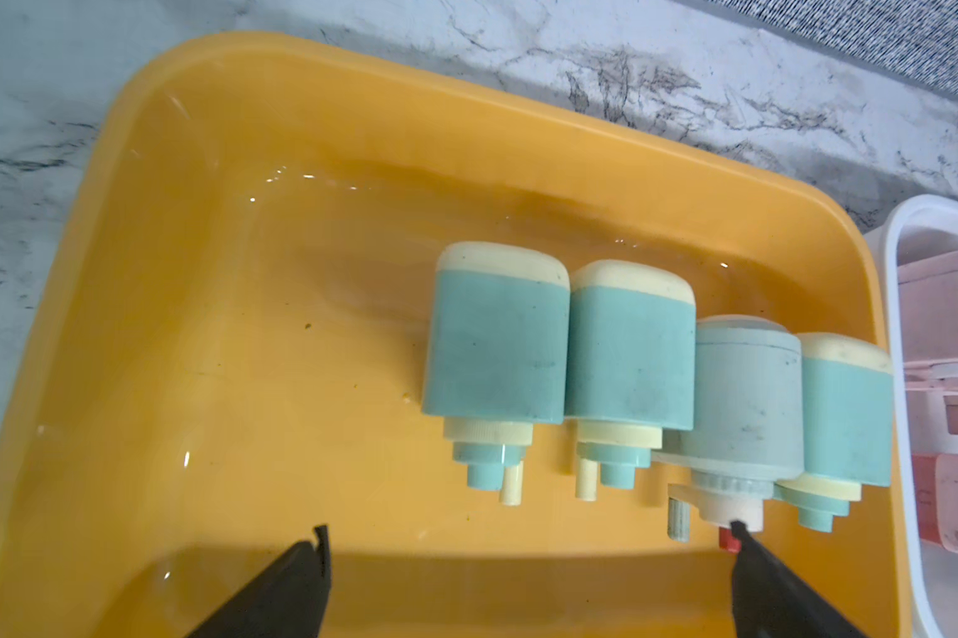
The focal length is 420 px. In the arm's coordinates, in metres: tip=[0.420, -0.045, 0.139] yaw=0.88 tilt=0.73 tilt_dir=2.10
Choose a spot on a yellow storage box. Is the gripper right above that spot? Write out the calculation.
Yellow storage box: at (359, 68)
Going straight down, the gripper lands at: (447, 482)
Gap right in the image: about -0.048 m
Gap up in the image: about 0.159 m
Image right, in the arm's axes = (cos(yaw), sin(yaw)) = (cos(0.88), sin(0.88)) = (0.637, 0.771)
Image up, in the arm's axes = (-sin(yaw), cos(yaw)) = (-0.771, 0.637)
Move = gap right * image right + gap up * image up = -0.048 * (0.637, 0.771) + 0.159 * (-0.771, 0.637) = (-0.153, 0.064) m
New position = tip + move = (0.420, -0.045) + (-0.153, 0.064) = (0.267, 0.019) m
Distance to move = sqrt((-0.153)^2 + 0.064^2) = 0.166 m
Lined up (within 0.02 m)? 0.166 >= 0.02, so no
